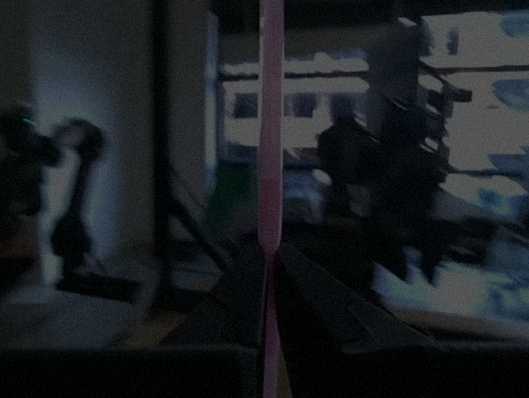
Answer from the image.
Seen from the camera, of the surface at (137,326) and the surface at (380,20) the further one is the surface at (380,20).
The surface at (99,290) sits 0.860 meters from the camera.
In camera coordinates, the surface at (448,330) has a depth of 0.778 meters.
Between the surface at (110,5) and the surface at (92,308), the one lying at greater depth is the surface at (110,5).
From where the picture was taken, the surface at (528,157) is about 3.144 meters away.
